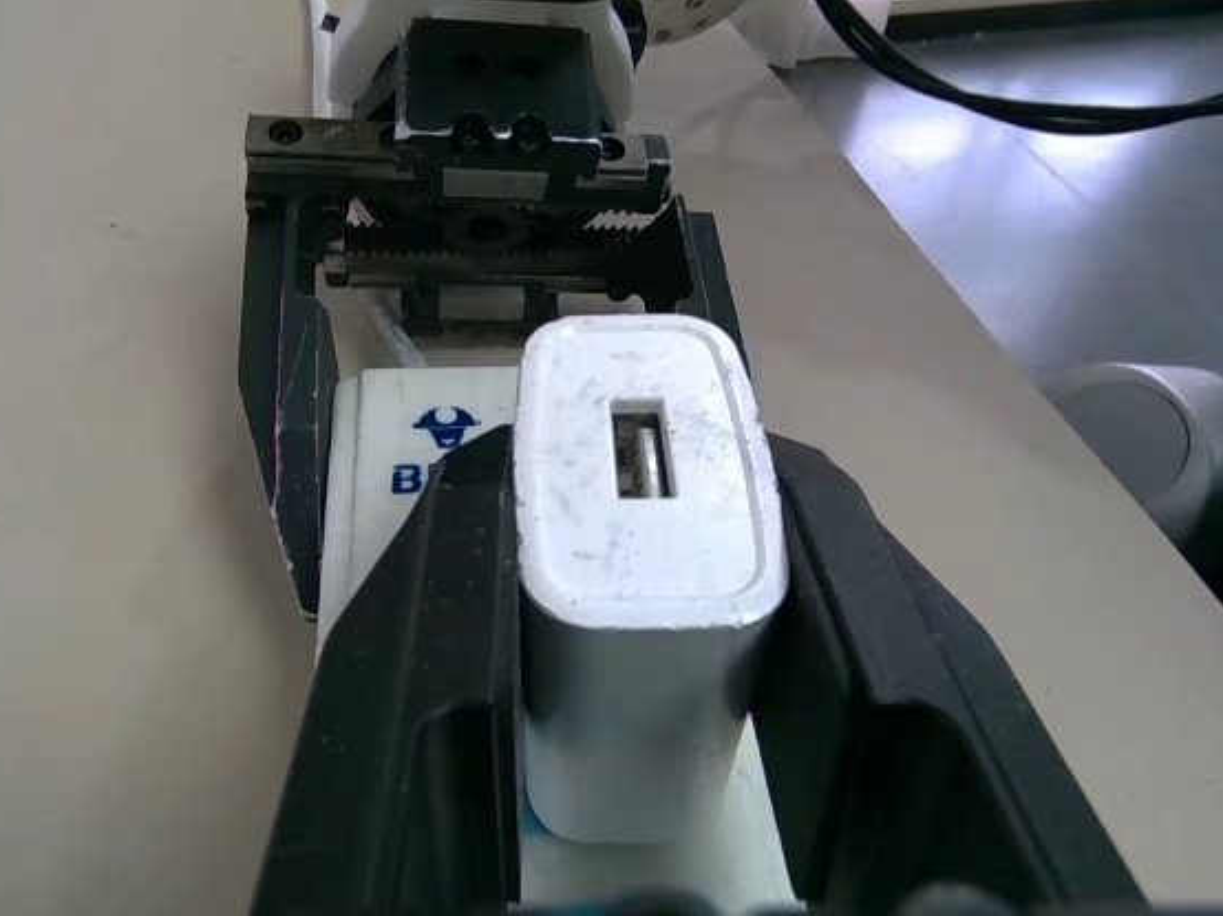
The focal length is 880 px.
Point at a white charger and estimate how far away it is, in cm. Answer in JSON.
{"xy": [643, 574], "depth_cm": 7.2}
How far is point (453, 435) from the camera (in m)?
0.139
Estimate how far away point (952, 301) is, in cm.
22.9
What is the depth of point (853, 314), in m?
0.229
